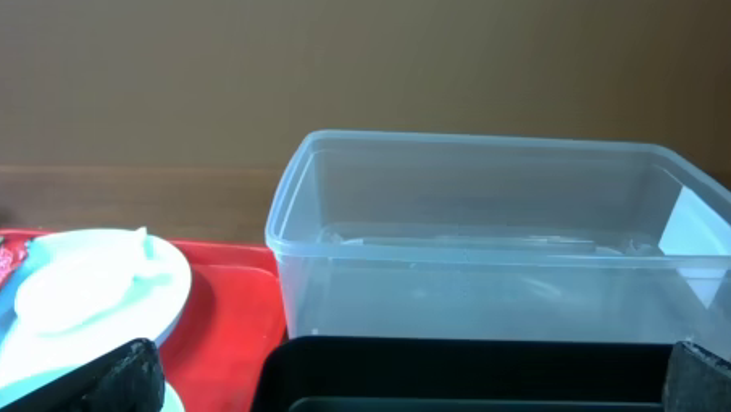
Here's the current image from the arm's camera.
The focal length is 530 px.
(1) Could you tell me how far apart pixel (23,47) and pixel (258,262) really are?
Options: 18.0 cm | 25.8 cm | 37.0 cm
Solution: 37.0 cm
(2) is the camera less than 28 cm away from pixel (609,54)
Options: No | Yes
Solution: No
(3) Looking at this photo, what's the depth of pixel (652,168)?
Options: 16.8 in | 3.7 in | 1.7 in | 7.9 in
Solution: 16.8 in
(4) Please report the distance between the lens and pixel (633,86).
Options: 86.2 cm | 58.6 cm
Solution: 58.6 cm
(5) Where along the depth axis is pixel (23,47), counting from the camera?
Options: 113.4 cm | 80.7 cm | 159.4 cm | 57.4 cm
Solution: 57.4 cm
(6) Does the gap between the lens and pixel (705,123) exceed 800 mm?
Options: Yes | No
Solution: No
